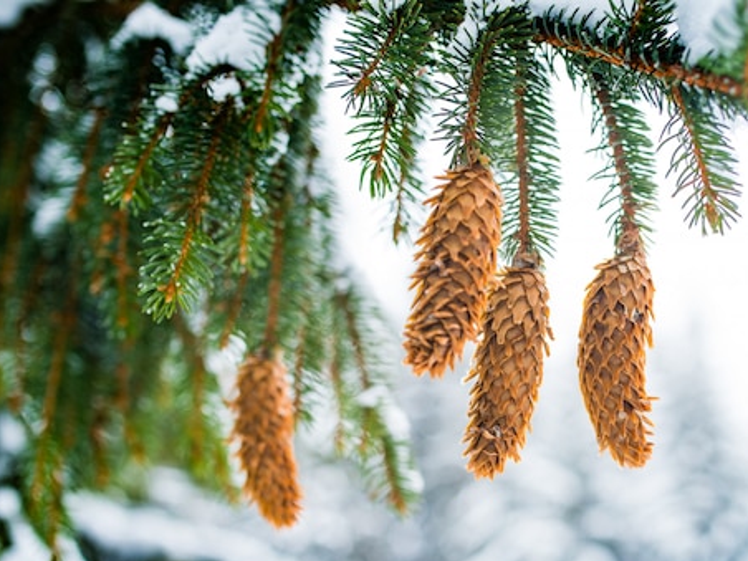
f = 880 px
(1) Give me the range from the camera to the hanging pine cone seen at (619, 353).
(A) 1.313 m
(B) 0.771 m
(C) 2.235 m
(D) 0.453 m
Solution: (D)
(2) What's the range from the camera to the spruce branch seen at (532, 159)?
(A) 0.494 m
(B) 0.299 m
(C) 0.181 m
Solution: (A)
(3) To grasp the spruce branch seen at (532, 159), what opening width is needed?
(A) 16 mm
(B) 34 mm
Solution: (B)
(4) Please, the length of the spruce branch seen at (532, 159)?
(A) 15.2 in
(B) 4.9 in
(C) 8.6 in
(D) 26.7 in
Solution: (B)
